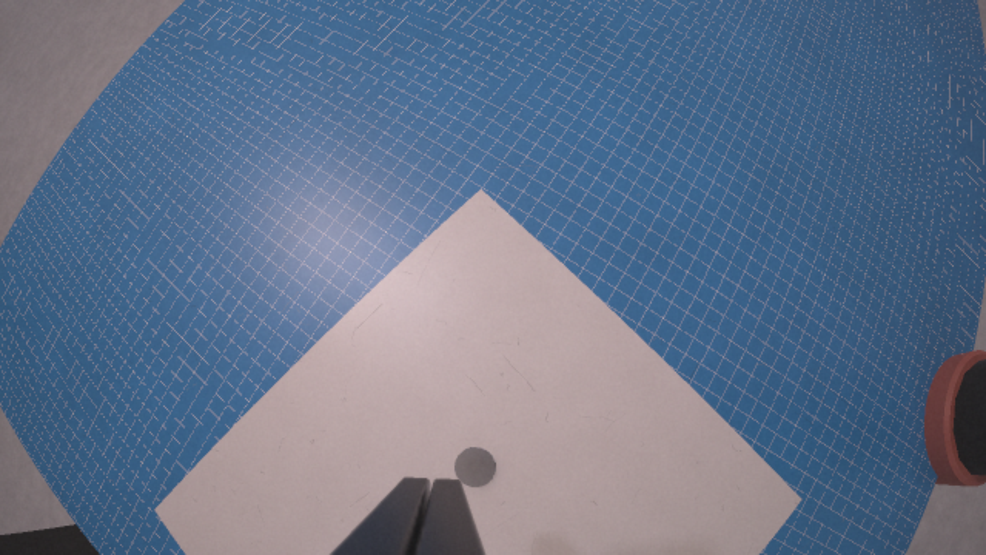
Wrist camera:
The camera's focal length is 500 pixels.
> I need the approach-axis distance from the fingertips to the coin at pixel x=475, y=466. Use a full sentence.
The approach depth from the fingertips to the coin at pixel x=475, y=466 is about 0.123 m.
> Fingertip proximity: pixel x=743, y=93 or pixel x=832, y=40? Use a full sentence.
From the fingertips, the nearer of pixel x=743, y=93 and pixel x=832, y=40 is pixel x=743, y=93.
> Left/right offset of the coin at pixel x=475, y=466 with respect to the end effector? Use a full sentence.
Measured sideways from the fingers, the position of the coin at pixel x=475, y=466 is 0.007 m to the right.
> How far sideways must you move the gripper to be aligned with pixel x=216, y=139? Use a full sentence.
The left/right gap between the gripper fingers and pixel x=216, y=139 measures 0.163 m to the left.
